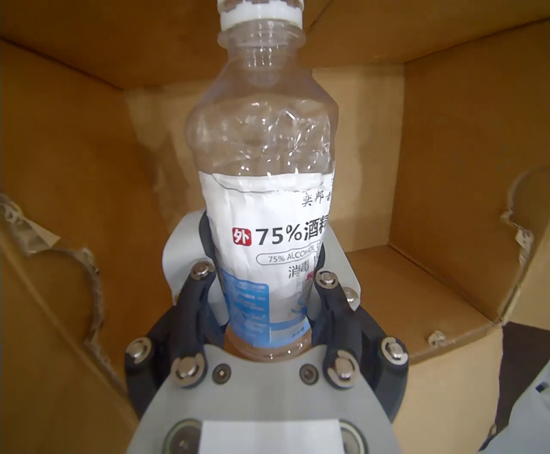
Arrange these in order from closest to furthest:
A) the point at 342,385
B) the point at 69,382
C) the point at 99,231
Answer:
the point at 342,385 < the point at 69,382 < the point at 99,231

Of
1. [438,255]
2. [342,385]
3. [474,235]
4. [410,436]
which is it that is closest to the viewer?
[342,385]

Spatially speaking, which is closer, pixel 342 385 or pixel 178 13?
pixel 342 385

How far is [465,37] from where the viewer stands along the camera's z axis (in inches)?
5.26

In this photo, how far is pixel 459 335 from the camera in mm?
162

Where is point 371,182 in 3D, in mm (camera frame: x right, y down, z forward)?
(131, -58, 255)

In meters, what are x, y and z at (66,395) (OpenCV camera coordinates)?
(-0.089, 0.074, 0.080)

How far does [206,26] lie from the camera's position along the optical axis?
0.10 meters

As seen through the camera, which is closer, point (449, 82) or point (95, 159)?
point (95, 159)

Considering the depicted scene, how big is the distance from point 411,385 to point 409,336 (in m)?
0.04

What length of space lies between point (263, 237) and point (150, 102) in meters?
0.19

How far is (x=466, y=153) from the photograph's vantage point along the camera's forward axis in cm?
17.1

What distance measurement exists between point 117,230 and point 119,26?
0.12 metres

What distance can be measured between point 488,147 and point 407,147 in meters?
0.09

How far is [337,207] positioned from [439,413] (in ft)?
0.72

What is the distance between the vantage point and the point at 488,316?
0.17m

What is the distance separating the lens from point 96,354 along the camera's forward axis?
102 mm

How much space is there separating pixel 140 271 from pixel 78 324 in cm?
6.7

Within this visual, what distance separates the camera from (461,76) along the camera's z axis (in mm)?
157

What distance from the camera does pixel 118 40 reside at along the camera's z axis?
101mm

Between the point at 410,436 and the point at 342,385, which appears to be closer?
the point at 342,385

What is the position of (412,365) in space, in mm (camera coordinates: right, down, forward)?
(110, 103, 146)

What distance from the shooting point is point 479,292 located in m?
0.18
